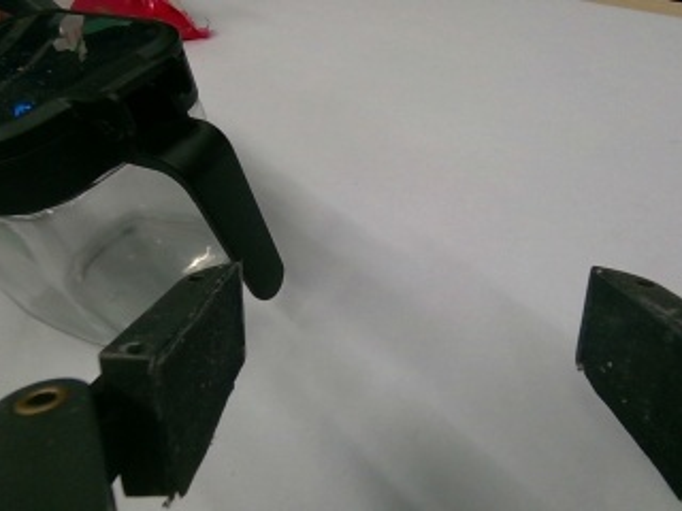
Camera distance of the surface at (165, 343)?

The surface at (165, 343) appears at a camera distance of 0.067 m.

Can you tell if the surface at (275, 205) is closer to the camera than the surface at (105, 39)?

nope

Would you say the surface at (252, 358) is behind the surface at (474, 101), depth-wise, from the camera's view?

nope

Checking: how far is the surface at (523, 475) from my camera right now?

The surface at (523, 475) sits 0.123 m from the camera.

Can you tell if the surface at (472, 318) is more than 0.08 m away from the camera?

yep

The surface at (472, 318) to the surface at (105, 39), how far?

The 3D distance between the surface at (472, 318) and the surface at (105, 39) comes to 0.143 m.

